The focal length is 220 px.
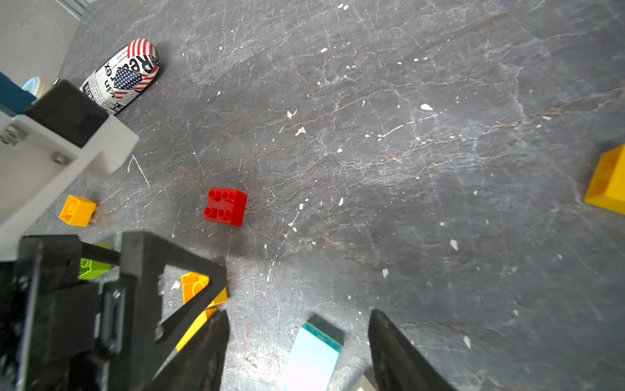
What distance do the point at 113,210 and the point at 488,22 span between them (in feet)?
1.474

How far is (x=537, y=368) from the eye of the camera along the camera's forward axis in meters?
0.127

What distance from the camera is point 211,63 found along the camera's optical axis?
0.297 m

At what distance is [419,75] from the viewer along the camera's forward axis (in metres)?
0.193

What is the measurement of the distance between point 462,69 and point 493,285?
157 mm

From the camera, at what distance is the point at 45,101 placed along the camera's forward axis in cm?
10.5

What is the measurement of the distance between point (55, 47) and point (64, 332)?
749 mm

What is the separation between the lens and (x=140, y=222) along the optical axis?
270 mm

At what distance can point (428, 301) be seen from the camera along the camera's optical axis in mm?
152

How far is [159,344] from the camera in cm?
10.9

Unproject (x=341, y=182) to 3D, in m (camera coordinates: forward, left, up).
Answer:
(0.194, -0.036, 0.011)

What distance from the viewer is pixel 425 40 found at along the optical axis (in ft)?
0.652

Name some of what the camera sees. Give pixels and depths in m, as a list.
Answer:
- light blue brick (312, 358): 0.155 m
- small orange brick (77, 209): 0.287 m

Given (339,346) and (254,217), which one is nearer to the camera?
(339,346)

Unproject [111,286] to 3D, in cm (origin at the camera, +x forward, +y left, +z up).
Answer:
(10.3, 8.9, -4.0)

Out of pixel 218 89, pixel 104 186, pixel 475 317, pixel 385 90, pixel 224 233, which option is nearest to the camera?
pixel 475 317

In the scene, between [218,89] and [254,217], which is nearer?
[254,217]

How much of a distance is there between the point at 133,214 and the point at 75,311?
22.0 cm
